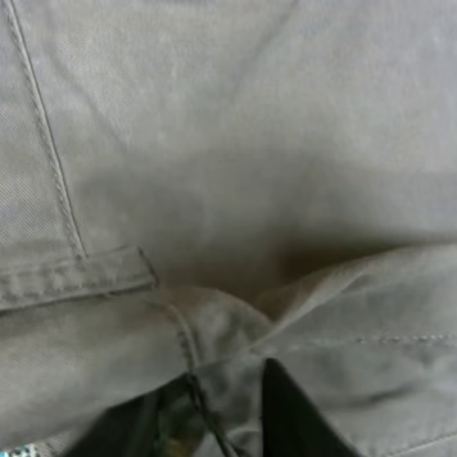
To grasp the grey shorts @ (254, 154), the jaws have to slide right.
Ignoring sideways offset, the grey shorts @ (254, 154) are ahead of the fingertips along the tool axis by 2.0 inches.
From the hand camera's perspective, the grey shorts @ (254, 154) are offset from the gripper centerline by 1.5 inches up.
